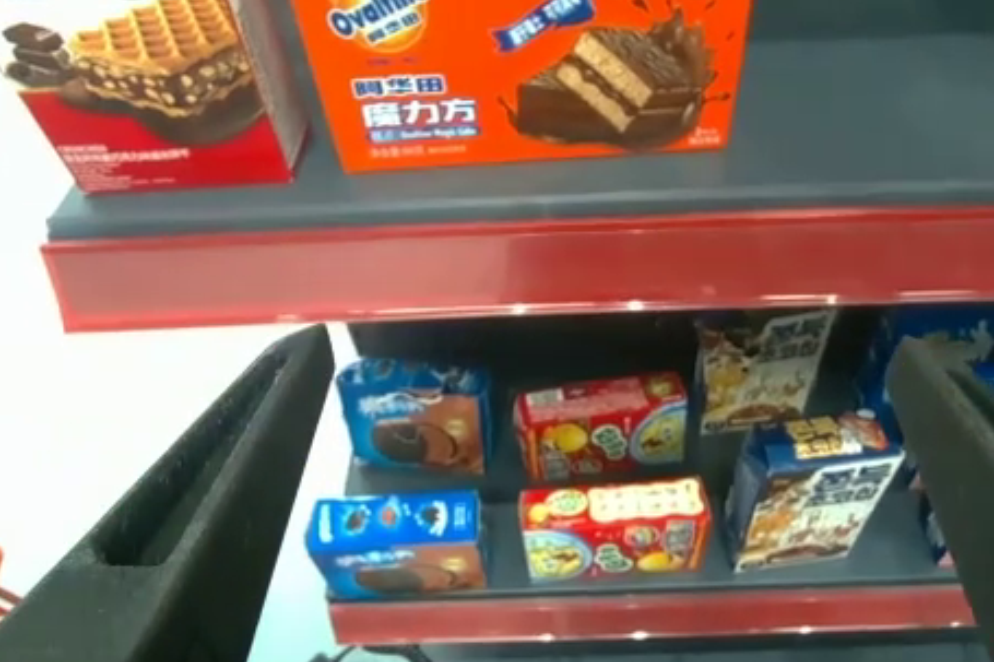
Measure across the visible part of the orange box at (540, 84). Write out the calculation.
Real size ≈ 16.5 cm
Endpoints: (317, 84), (737, 84)
Size in the image = 737 - 317 = 420 px
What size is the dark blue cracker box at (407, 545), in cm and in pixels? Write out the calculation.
Real size ≈ 12.6 cm
Endpoints: (309, 551), (479, 541)
Size in the image = √((479 - 309)² + (551 - 541)²) = 170 px
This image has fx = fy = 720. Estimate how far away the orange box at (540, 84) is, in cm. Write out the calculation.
Distance from the camera = focal length × real size / size in the image = 720 × 16.5 / 420 = 28.3 cm
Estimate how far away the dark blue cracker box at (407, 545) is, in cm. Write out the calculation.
Distance from the camera = focal length × real size / size in the image = 720 × 12.6 / 170 = 53.4 cm
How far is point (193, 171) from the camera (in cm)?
29.3
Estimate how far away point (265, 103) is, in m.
0.275
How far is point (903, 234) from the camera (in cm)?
28.8
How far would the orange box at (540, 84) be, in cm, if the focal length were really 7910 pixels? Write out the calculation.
Distance from the camera = focal length × real size / size in the image = 7910 × 16.5 / 420 = 310.8 cm
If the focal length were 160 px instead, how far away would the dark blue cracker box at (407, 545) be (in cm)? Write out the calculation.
Distance from the camera = focal length × real size / size in the image = 160 × 12.6 / 170 = 11.9 cm
